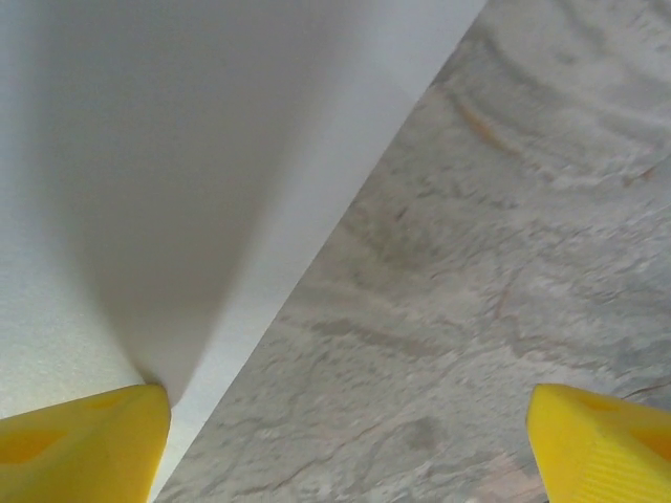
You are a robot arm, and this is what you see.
In this picture, how far from the camera is the point at <287, 35>, in mm?
66
Could you check if the point at <501, 36> is closer to the camera than 61 mm? Yes or no?
no
From the camera, how far is the point at <124, 293>, in mm?
77
How much distance separates the camera from the point at <540, 484>, in mm?
201
